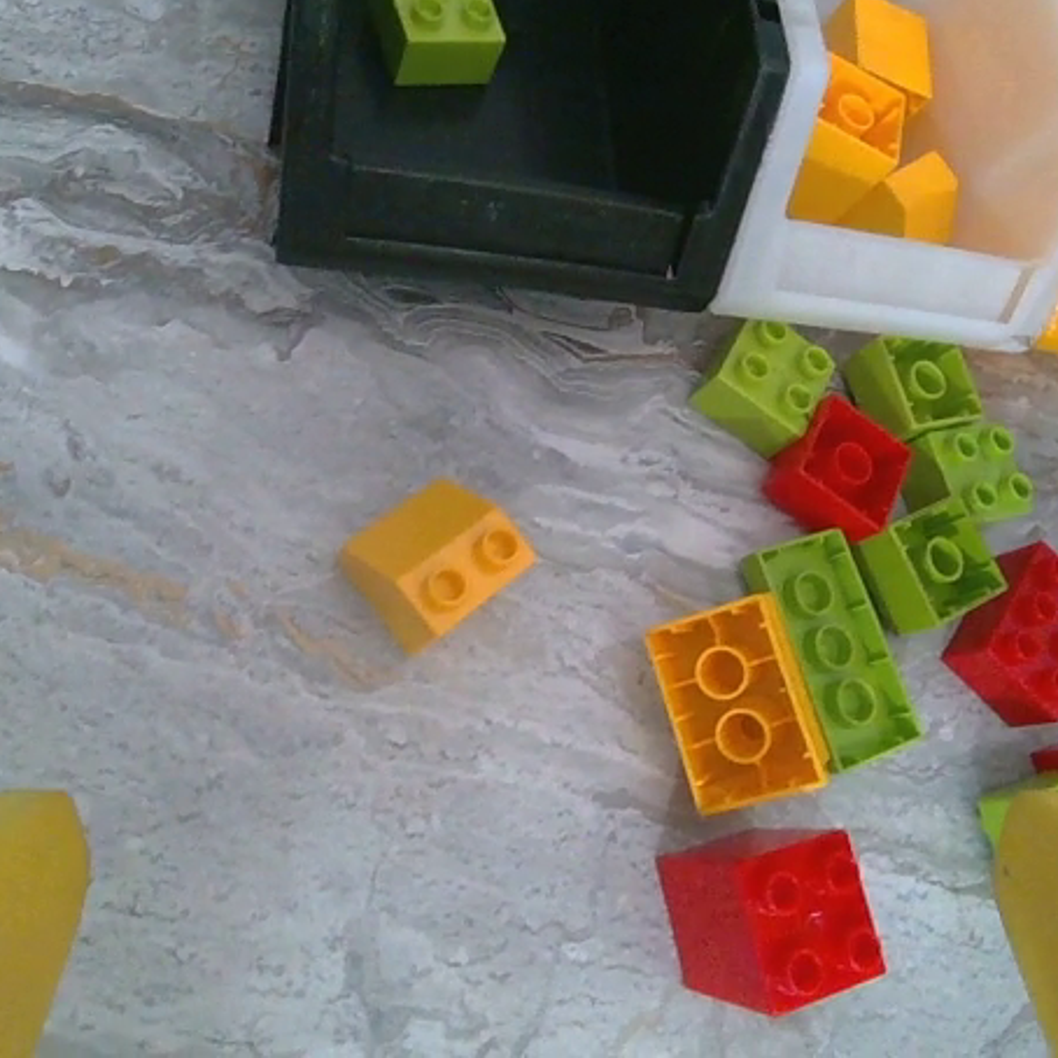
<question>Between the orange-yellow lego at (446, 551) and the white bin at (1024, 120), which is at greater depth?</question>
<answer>The white bin</answer>
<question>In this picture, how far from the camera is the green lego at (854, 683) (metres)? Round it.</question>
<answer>0.26 metres</answer>
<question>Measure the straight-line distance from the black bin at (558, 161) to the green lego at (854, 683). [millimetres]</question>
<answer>183 millimetres</answer>
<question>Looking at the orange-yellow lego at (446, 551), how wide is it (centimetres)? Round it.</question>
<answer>4 centimetres</answer>
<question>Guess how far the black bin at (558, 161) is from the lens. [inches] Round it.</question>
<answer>11 inches</answer>
